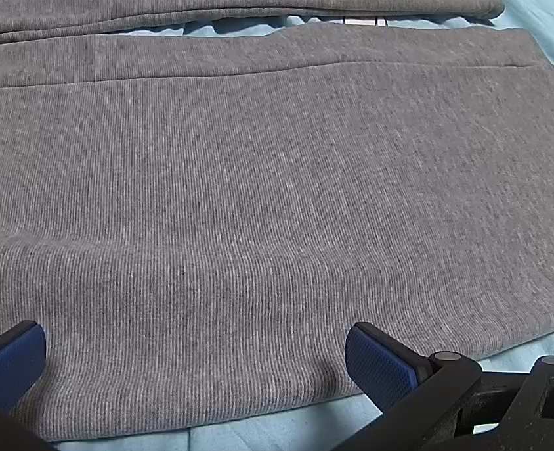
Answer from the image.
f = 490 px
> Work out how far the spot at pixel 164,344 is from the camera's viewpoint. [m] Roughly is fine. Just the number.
0.17
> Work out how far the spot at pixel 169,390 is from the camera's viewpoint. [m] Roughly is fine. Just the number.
0.16
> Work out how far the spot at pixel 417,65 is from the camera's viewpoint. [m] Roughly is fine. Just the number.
0.31
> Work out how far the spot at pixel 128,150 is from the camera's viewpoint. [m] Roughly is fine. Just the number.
0.23
